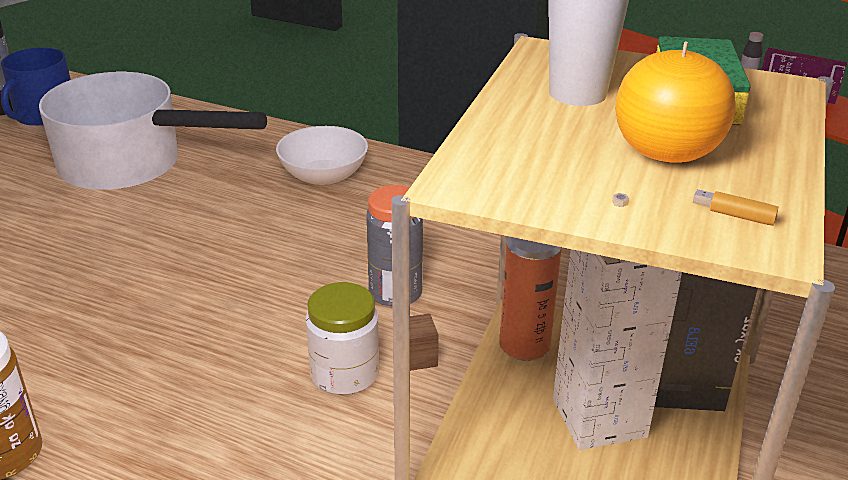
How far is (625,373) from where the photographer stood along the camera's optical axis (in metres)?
0.801

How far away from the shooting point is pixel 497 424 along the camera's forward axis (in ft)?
2.853

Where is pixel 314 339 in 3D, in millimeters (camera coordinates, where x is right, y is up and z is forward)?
(-104, -95, 882)

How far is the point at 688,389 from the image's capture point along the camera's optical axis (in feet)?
2.867

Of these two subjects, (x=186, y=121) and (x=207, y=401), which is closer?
(x=207, y=401)

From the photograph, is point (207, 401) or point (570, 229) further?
point (207, 401)

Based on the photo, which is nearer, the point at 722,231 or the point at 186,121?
the point at 722,231

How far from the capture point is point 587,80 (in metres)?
0.726

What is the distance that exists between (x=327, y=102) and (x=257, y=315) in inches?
100.02

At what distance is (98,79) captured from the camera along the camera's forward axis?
1314 millimetres

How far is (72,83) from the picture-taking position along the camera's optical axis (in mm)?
1294

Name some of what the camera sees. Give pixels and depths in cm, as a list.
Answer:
- box (612, 347): 77.9 cm
- jar (342, 338): 87.0 cm

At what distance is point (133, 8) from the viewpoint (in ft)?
14.018

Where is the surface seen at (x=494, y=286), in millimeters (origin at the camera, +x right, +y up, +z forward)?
(81, -54, 1065)

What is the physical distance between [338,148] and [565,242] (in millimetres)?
748

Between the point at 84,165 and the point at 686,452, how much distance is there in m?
0.830

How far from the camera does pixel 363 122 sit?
334.7 cm

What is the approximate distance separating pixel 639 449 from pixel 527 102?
13.30 inches
